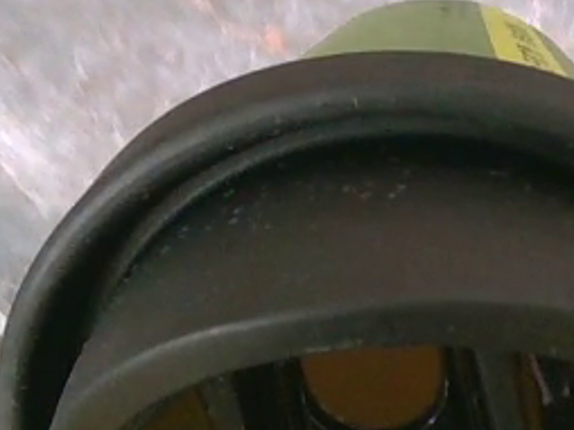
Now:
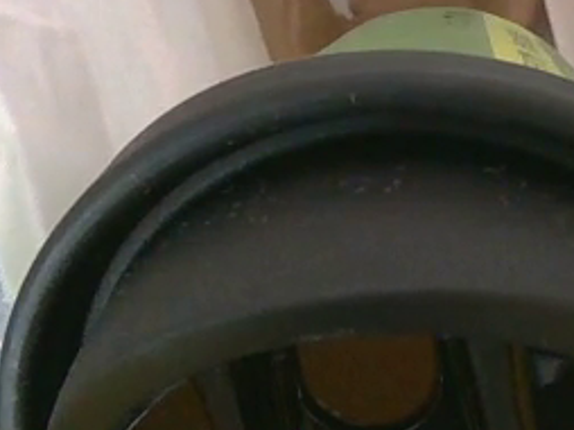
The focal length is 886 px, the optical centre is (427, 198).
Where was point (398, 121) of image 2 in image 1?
moved
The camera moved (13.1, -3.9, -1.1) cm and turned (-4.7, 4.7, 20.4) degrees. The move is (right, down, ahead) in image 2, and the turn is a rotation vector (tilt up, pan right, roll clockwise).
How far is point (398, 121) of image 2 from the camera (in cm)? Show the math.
Same point in image 1: it moved, so can't triangulate
Depth by eye ~ 8.0 cm
